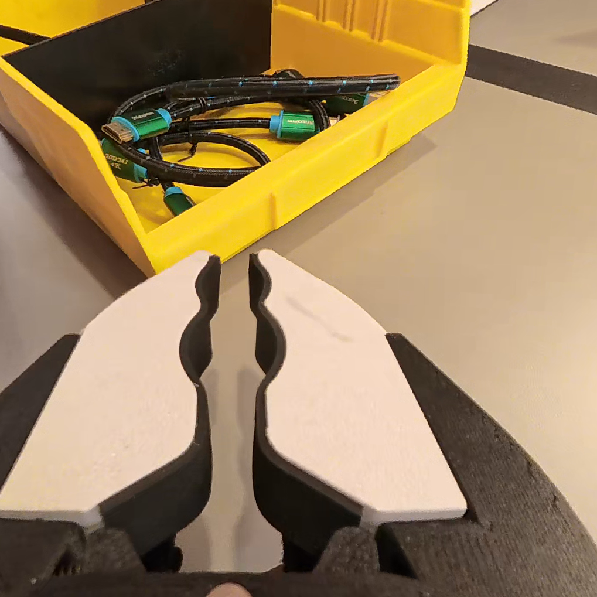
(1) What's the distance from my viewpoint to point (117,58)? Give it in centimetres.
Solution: Roughly 26.7 centimetres from the viewpoint.
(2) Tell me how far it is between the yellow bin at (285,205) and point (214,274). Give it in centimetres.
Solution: It comes to 11.1 centimetres.
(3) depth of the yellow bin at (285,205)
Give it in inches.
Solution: That's 8.7 inches.
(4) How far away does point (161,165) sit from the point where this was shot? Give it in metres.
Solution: About 0.231 metres from the camera.
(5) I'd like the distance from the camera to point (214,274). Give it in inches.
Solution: It's about 4.7 inches away.
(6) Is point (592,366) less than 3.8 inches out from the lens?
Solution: No.
